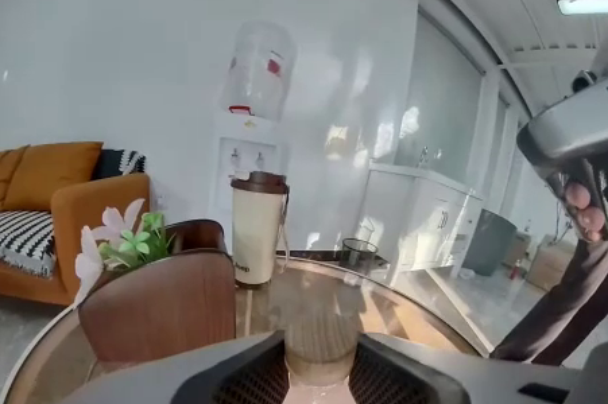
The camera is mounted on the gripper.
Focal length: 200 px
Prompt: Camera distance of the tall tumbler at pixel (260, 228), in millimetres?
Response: 293 millimetres

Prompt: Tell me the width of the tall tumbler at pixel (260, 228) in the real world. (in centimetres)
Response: 7.5 centimetres

